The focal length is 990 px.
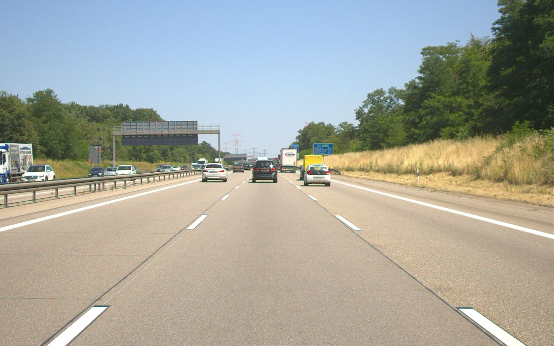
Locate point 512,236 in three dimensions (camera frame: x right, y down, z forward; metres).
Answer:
(4.92, 1.38, 20.49)

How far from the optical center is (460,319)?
9.60 meters

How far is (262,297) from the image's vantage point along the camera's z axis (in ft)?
36.3

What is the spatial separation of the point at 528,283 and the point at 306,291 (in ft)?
9.91

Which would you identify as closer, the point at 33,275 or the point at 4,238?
the point at 33,275

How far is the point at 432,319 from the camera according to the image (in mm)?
9689

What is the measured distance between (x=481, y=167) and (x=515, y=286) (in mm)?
46954

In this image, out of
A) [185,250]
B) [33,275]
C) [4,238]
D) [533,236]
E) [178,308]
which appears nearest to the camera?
[178,308]

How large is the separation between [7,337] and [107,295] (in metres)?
2.67

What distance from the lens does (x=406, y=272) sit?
13591 mm

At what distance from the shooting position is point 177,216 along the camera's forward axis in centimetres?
2709

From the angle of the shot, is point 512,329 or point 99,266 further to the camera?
point 99,266

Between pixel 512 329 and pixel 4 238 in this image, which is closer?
pixel 512 329

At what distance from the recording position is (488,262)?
15.2 m

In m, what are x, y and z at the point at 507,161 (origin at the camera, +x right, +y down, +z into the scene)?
(12.32, -0.43, 52.42)

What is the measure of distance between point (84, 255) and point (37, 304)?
214 inches

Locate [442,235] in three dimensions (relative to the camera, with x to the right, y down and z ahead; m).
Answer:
(3.47, 1.36, 20.54)

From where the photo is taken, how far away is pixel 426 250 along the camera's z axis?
56.1 feet

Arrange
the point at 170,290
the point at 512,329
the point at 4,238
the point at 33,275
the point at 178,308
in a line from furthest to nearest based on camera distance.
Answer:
the point at 4,238, the point at 33,275, the point at 170,290, the point at 178,308, the point at 512,329

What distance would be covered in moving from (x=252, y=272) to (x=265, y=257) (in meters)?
2.12

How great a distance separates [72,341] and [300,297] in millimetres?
3441

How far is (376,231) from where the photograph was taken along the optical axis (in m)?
21.7

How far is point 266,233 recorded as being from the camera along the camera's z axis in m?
21.0
